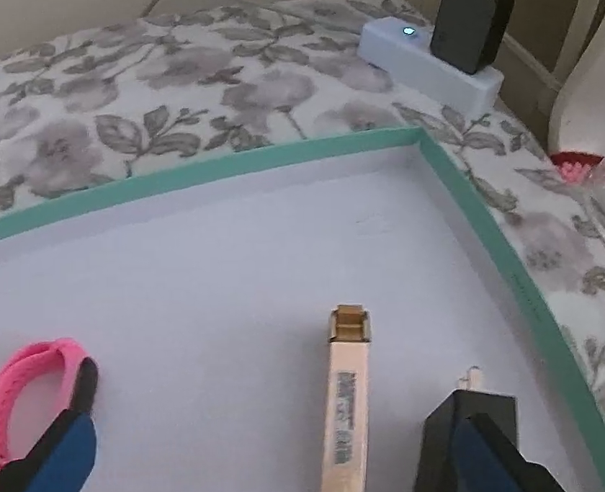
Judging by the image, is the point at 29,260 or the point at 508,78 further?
the point at 508,78

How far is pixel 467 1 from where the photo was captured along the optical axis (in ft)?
0.845

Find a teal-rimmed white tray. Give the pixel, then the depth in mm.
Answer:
(537,311), 184 mm

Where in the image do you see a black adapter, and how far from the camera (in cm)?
[472, 23], 26.6 cm

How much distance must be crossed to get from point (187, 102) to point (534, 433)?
295 mm

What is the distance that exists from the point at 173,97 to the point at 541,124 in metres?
0.344

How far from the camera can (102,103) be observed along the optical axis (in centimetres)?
30.0

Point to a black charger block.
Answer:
[451, 470]

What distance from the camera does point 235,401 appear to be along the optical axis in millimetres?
174

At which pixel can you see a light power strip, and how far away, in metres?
[429, 70], 0.310 metres

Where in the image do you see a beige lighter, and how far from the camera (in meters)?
[344, 412], 0.154 meters

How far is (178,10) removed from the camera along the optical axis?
1.376 ft

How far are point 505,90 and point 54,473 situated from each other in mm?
488

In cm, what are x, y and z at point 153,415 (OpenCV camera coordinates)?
(-6.2, 7.0, 16.8)

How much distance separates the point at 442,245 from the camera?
9.11 inches

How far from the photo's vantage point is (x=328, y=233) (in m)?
0.230

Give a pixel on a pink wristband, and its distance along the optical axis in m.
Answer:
[29, 397], 0.166 m

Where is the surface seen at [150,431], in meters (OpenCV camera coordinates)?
(-0.062, 0.076, 0.164)

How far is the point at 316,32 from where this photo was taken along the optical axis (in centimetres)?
37.5

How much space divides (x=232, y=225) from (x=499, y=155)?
19.2 centimetres

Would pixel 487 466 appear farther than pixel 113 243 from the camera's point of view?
No

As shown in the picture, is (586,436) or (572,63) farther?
(572,63)

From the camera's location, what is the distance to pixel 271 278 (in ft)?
0.695
